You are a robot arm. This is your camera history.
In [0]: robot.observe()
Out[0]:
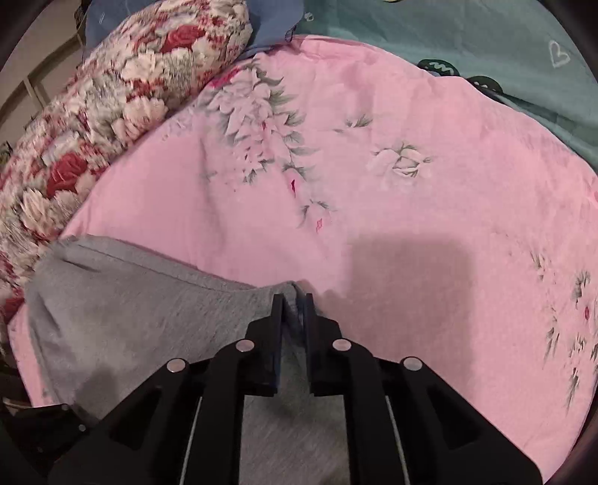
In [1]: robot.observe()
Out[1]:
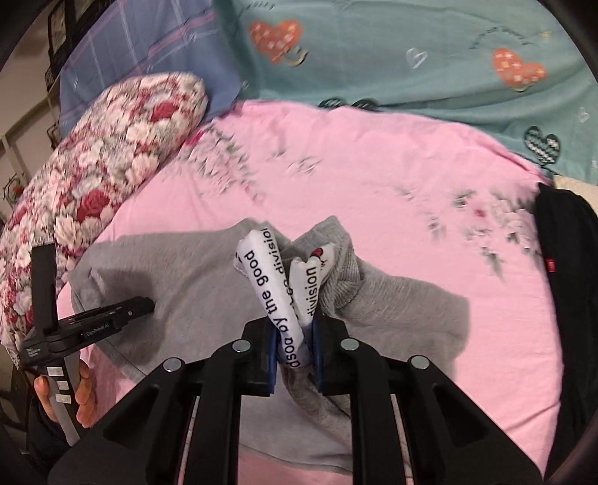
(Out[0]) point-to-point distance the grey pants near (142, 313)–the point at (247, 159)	16.5 cm
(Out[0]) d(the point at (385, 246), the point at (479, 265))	8.3 cm
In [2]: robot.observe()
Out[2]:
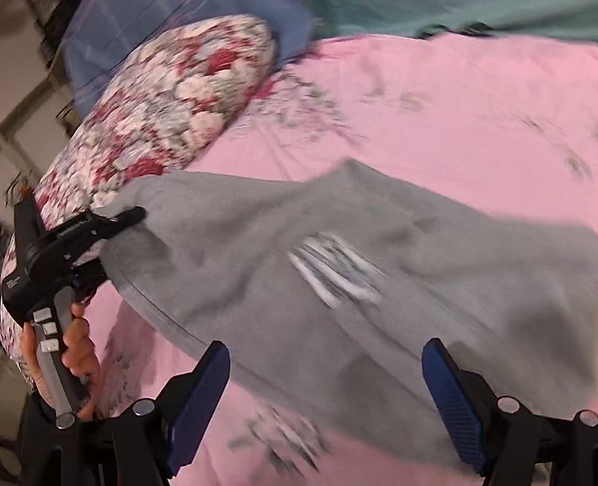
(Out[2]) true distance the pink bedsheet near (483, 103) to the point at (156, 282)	43.1 cm
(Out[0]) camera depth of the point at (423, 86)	21.0 cm
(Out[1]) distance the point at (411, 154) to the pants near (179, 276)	41.2 cm
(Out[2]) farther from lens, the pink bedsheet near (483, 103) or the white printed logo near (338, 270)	The pink bedsheet
